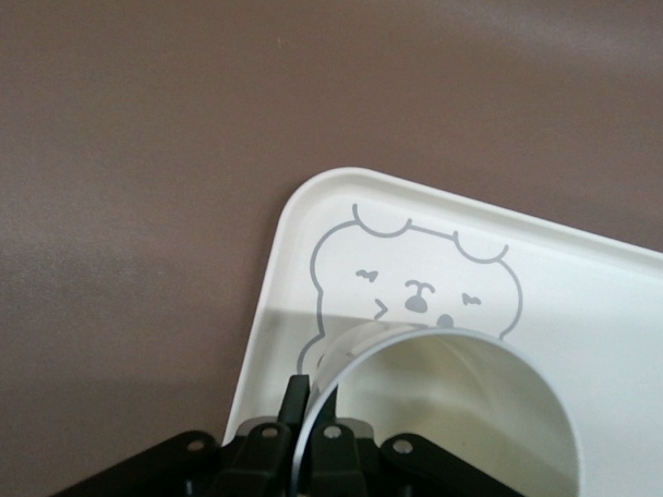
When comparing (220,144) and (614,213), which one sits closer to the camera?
(220,144)

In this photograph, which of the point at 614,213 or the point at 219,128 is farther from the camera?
the point at 614,213

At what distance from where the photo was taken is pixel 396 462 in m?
0.105

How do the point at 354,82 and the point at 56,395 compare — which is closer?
the point at 56,395

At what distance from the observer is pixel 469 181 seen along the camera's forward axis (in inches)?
8.14

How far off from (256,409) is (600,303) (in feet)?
0.568

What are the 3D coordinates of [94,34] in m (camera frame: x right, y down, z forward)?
(-0.106, -0.096, 0.191)

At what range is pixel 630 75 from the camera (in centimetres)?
22.5

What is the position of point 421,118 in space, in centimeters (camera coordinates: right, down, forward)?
(4.4, -6.4, 20.7)

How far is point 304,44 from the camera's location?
0.666 ft

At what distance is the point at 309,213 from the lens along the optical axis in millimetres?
190

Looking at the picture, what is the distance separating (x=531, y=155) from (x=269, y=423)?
17.9cm

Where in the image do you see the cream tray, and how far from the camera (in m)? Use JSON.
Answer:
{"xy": [597, 286], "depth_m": 0.207}

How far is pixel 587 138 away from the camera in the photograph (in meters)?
0.218

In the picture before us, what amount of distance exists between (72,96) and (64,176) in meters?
0.036

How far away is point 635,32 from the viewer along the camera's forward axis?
0.748ft

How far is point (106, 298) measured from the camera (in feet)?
0.588

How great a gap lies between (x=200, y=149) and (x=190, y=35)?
5.4cm
